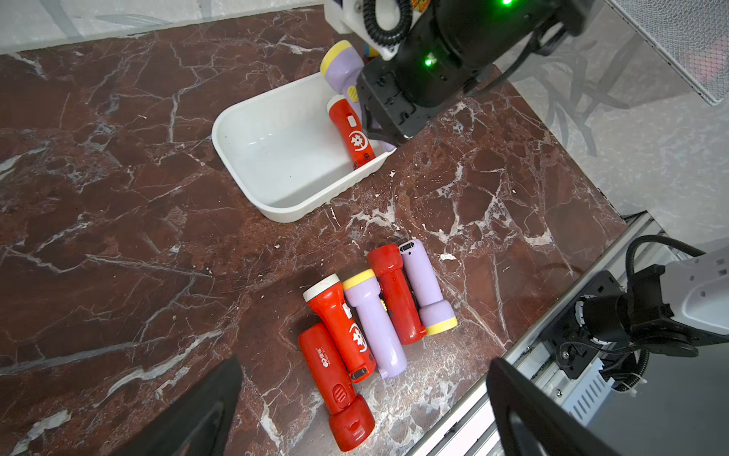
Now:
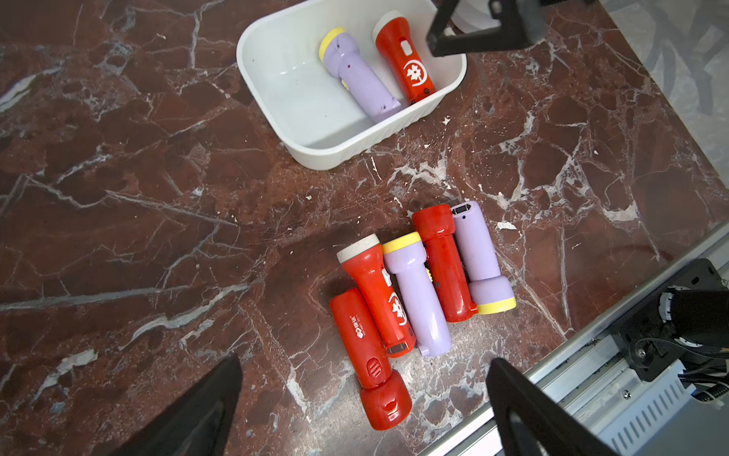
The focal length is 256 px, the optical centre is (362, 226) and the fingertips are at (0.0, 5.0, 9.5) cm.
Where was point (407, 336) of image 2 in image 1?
[367, 361]
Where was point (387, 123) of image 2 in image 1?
[340, 183]
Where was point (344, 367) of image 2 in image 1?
[314, 398]
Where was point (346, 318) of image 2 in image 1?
[312, 350]
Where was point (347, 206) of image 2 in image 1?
[312, 251]
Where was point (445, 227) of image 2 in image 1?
[394, 263]
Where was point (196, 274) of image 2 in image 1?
[173, 325]
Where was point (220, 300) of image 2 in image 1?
[195, 348]
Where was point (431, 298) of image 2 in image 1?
[387, 325]
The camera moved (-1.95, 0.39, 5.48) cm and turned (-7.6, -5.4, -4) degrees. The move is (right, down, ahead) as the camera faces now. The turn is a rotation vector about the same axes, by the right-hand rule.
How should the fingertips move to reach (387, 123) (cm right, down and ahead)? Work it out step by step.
Match in image 1: (340, 183)
Lens distortion: small, but non-square pixels can throw off triangulation
Estimated depth ≈ 27.0 cm
Right of the camera ≈ 2.7 cm
Down from the camera ≈ -10.2 cm
Offset = (right, down, depth) − fingertips = (2.7, -10.2, 27.0) − (0.0, 5.0, 9.5) = (2.7, -15.2, 17.5) cm
Between the fingers? no
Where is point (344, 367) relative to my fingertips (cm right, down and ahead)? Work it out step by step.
Match in image 1: (314, 398)
Lens distortion: small, but non-square pixels can throw off triangulation
Estimated depth ≈ 27.5 cm
Right of the camera ≈ -1.9 cm
Down from the camera ≈ 14.1 cm
Offset = (right, down, depth) − fingertips = (-1.9, 14.1, 27.5) − (0.0, 5.0, 9.5) = (-1.9, 9.1, 18.0) cm
Between the fingers? no
